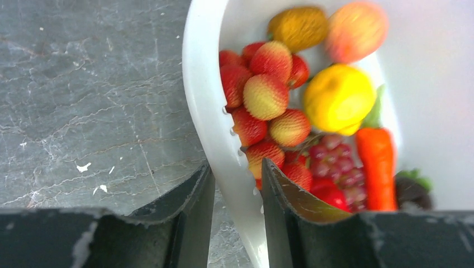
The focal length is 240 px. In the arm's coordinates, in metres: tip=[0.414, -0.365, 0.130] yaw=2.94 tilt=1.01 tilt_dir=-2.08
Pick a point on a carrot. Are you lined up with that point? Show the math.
Carrot: at (375, 148)
Where the gripper would land if lowered straight down: (237, 164)
Offset right in the picture ≈ 0.197 m
Offset up in the picture ≈ 0.010 m
Picture right, in the arm's axes = (cos(yaw), sin(yaw)) = (cos(2.94), sin(2.94)) = (-0.980, 0.200)
Picture up, in the arm's axes = (-sin(yaw), cos(yaw)) = (-0.200, -0.980)
Move = offset right × picture right + offset up × picture up = 0.197 × (-0.980, 0.200) + 0.010 × (-0.200, -0.980) = (-0.195, 0.030) m
Goal = tip + move = (0.414, -0.365) + (-0.195, 0.030) = (0.219, -0.335) m
Length of the move = √((-0.195)² + 0.030²) = 0.197 m
Lined up (within 0.02 m)? 0.197 ≥ 0.02, so no
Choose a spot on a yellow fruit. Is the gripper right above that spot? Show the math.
Yellow fruit: at (298, 25)
Where the gripper would land if lowered straight down: (237, 164)
Offset right in the picture ≈ 0.087 m
Offset up in the picture ≈ 0.129 m
Picture right, in the arm's axes = (cos(yaw), sin(yaw)) = (cos(2.94), sin(2.94)) = (-0.980, 0.200)
Picture up, in the arm's axes = (-sin(yaw), cos(yaw)) = (-0.200, -0.980)
Move = offset right × picture right + offset up × picture up = 0.087 × (-0.980, 0.200) + 0.129 × (-0.200, -0.980) = (-0.111, -0.109) m
Goal = tip + move = (0.414, -0.365) + (-0.111, -0.109) = (0.303, -0.474) m
Length of the move = √((-0.111)² + (-0.109)²) = 0.156 m
Lined up (within 0.02 m)? 0.156 ≥ 0.02, so no
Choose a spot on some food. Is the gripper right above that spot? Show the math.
Food: at (359, 20)
Where the gripper would land if lowered straight down: (237, 164)
Offset right in the picture ≈ 0.148 m
Offset up in the picture ≈ 0.138 m
Picture right, in the arm's axes = (cos(yaw), sin(yaw)) = (cos(2.94), sin(2.94)) = (-0.980, 0.200)
Picture up, in the arm's axes = (-sin(yaw), cos(yaw)) = (-0.200, -0.980)
Move = offset right × picture right + offset up × picture up = 0.148 × (-0.980, 0.200) + 0.138 × (-0.200, -0.980) = (-0.173, -0.106) m
Goal = tip + move = (0.414, -0.365) + (-0.173, -0.106) = (0.241, -0.471) m
Length of the move = √((-0.173)² + (-0.106)²) = 0.203 m
Lined up (within 0.02 m)? 0.203 ≥ 0.02, so no
